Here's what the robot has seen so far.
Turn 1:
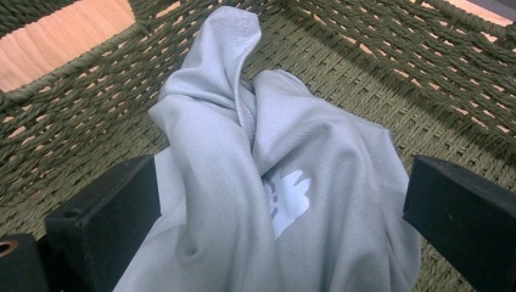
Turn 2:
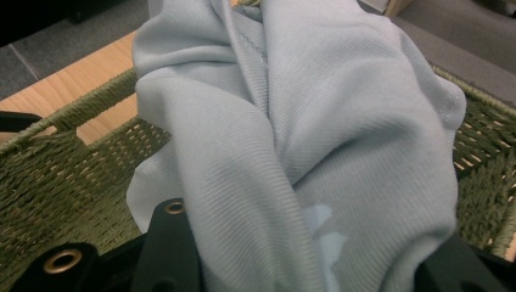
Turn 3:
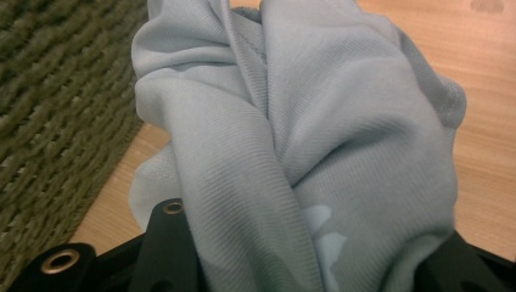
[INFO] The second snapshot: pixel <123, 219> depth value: 0.252 m
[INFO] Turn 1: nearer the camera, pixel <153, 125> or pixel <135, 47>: Pixel <135, 47>
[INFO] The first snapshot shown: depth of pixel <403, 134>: 0.200 m
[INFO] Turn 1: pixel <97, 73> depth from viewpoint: 0.162 m
